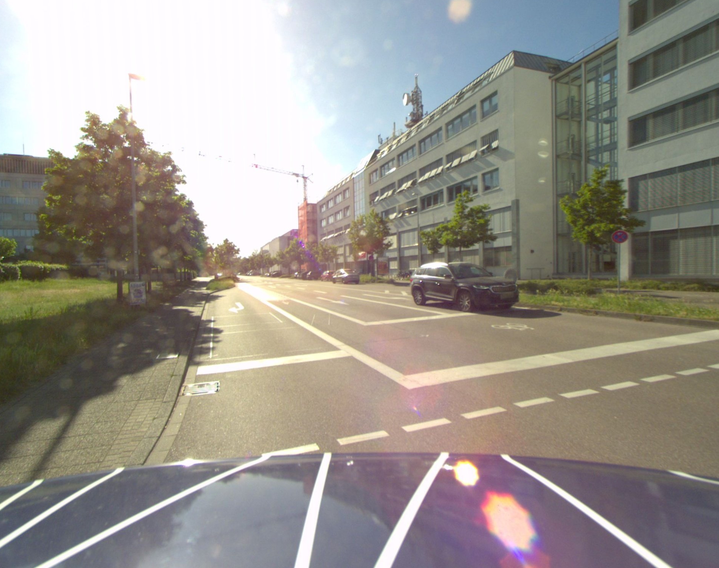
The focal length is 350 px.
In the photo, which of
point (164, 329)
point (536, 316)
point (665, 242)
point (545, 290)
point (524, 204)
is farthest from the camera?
point (524, 204)

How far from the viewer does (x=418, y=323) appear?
10700mm

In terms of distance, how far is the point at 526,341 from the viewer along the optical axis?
25.9 ft

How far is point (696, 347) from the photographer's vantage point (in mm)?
7105

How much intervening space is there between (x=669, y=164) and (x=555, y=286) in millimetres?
10170

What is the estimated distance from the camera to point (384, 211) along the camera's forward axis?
53681 millimetres

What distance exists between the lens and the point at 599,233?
2008 cm

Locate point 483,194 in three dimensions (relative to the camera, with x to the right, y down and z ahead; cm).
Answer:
(1171, -864, 3465)

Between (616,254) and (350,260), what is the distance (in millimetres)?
44415

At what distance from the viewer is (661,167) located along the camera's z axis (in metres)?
21.8

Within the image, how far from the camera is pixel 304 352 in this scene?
7.31 m

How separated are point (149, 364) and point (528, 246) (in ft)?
105

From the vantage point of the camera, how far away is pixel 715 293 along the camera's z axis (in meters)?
16.8

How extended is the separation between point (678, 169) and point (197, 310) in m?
26.8

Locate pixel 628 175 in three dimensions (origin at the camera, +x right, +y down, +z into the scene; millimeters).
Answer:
(16679, -6810, 23353)

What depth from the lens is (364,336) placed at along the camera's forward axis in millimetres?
8908

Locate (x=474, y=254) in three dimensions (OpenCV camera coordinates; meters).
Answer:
(11.43, -3.04, 36.46)

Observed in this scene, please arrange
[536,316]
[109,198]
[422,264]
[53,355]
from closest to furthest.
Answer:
[53,355] < [536,316] < [109,198] < [422,264]

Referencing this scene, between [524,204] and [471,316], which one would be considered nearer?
[471,316]

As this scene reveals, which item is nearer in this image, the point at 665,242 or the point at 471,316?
the point at 471,316

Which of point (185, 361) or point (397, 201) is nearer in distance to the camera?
point (185, 361)

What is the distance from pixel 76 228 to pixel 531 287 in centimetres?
2315

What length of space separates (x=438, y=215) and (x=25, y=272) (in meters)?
47.5
